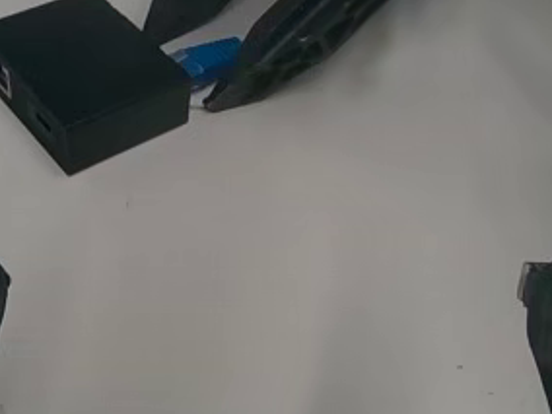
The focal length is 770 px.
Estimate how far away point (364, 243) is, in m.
0.22
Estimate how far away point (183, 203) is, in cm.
23.0
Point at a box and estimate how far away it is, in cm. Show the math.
Location: (82, 82)
Edge pixels: (11, 107), (152, 43)
Span in pixels = √((152 − 11)² + (107 − 43)²) = 155 px
True span ≈ 4.9 cm
Depth = focal length × true span ÷ span in pixels = 770 × 4.9 ÷ 155 = 24.3 cm
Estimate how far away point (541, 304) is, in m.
0.10
